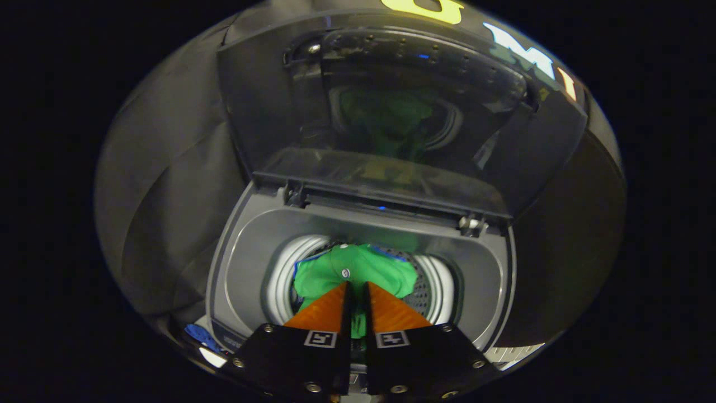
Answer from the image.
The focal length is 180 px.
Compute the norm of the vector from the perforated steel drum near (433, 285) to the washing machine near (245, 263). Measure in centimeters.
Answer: It's about 23.7 cm.
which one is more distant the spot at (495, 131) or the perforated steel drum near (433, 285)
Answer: the perforated steel drum near (433, 285)
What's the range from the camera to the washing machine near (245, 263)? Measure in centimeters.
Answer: It's about 18.6 cm away.
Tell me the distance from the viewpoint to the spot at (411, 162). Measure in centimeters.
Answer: 20.1 cm or so.
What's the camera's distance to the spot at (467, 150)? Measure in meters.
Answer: The depth is 0.168 m.
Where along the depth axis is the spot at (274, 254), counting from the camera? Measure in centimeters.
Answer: Roughly 21.6 cm.
